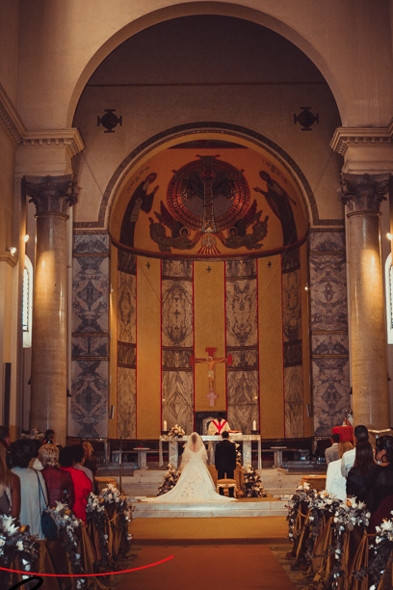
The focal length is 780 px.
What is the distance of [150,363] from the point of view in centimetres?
2202

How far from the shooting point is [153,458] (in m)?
21.2

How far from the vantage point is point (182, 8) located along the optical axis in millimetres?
14418

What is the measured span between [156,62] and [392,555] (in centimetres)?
1669

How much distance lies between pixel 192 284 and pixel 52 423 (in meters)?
10.2

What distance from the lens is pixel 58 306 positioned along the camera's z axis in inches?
543

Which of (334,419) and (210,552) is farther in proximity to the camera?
(334,419)

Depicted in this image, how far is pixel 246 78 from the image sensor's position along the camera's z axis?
19507 mm

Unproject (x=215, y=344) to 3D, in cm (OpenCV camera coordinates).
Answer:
(55, 144, 2268)

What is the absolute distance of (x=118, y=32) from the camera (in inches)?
561

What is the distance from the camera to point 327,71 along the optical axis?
14.1m

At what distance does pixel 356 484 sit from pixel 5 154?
945 centimetres

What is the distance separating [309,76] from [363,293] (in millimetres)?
8087

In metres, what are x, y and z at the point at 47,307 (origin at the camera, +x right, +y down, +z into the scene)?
(-2.61, 0.21, 13.73)

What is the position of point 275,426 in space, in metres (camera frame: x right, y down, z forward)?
(2.15, 3.60, 21.34)

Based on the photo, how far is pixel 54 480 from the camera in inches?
243

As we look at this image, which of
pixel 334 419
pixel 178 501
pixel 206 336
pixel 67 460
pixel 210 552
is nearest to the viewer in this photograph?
pixel 67 460

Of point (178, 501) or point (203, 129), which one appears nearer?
point (178, 501)

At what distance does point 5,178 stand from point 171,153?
9.31 meters

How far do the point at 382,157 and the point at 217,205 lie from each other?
31.0 ft

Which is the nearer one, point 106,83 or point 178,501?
point 178,501

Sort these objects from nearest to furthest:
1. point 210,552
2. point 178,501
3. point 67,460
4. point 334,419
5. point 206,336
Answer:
point 67,460, point 210,552, point 178,501, point 334,419, point 206,336

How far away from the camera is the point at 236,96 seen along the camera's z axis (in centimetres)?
1949
